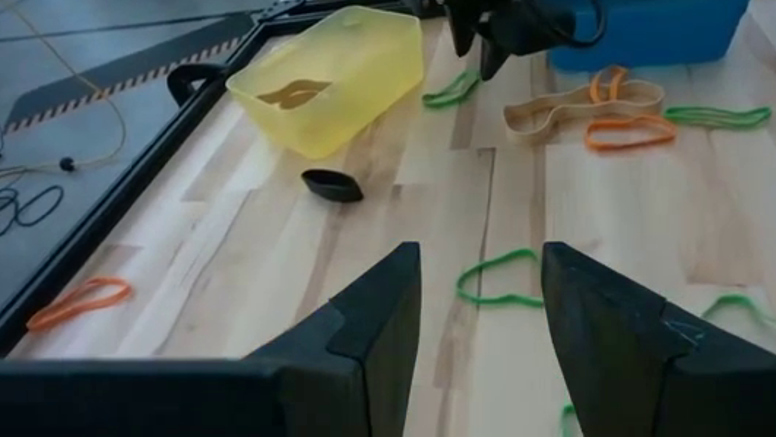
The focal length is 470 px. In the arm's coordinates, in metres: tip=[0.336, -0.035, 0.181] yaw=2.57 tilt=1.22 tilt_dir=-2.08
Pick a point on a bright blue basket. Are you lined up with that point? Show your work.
Bright blue basket: at (696, 5)
Where the gripper would land if it went straight down: below the picture
Offset right in the picture ≈ 0.208 m
Offset up in the picture ≈ 0.361 m
Picture right, in the arm's axes = (cos(yaw), sin(yaw)) = (cos(2.57), sin(2.57)) = (-0.841, 0.541)
Picture up, in the arm's axes = (-sin(yaw), cos(yaw)) = (-0.541, -0.841)
Move = offset right * picture right + offset up * picture up = 0.208 * (-0.841, 0.541) + 0.361 * (-0.541, -0.841) = (-0.370, -0.191) m
Target = tip + move = (0.336, -0.035) + (-0.370, -0.191) = (-0.034, -0.226) m
Length of the move = sqrt((-0.370)^2 + (-0.191)^2) = 0.416 m
Lined up (within 0.02 m)? 0.416 >= 0.02, so no
